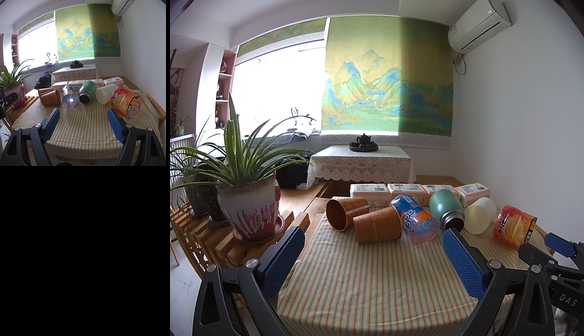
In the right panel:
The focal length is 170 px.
**Question:** Is the striped worktop @ [373, 278] or point [386, 135] the nearer one? Return JSON.
**Answer:** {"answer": "striped worktop @ [373, 278]"}

**Question:** Is point [453, 284] or point [377, 33] the nearer one? Return JSON.
**Answer:** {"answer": "point [453, 284]"}

**Question:** Is point [370, 105] or point [291, 293] the nearer one? Return JSON.
**Answer:** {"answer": "point [291, 293]"}

**Question:** Is point [288, 89] or point [244, 186] the nearer one? Return JSON.
**Answer:** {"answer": "point [244, 186]"}

**Question:** Kindly provide the distance between the striped worktop @ [373, 278] and point [291, 293]. Answer in inches. Return JSON.
**Answer:** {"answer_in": 5.2}

**Question:** What is the Euclidean distance between point [370, 105] and point [453, 284] (inches)? Return JSON.
**Answer:** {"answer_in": 68.8}

